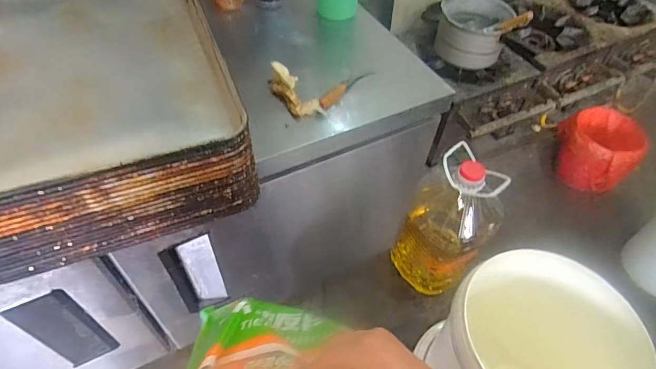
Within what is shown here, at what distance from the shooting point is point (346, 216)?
1.418 metres

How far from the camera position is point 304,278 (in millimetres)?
1432

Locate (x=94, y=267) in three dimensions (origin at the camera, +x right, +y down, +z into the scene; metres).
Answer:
(-0.416, 0.148, 0.731)

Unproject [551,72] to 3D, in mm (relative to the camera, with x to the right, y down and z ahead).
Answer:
(908, -454, 1666)

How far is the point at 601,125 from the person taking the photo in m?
1.663

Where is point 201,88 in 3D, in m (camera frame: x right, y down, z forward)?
(-0.185, -0.140, 0.601)

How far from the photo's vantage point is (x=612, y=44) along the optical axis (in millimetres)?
1743

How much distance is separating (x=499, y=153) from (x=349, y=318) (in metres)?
1.049

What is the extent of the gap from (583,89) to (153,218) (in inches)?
75.52

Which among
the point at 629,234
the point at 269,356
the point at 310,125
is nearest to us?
the point at 269,356

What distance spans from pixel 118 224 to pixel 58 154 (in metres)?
0.111

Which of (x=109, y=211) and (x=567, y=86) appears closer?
(x=109, y=211)

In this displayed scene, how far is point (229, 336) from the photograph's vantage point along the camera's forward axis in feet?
1.505

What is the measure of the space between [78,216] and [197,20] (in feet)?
1.279

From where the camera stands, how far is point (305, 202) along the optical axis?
1430 mm

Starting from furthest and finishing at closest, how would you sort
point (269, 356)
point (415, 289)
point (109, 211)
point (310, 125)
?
point (415, 289) > point (310, 125) > point (109, 211) > point (269, 356)

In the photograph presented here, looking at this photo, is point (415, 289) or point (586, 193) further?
point (586, 193)

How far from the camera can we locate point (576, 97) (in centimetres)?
182.1

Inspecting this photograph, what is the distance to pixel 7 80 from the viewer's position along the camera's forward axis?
58.1 centimetres

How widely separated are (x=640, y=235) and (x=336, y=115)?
1.370 metres

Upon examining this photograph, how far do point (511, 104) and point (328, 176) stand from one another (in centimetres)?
79.1

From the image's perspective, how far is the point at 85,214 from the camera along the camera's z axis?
0.502m

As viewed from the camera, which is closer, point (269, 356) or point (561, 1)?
point (269, 356)
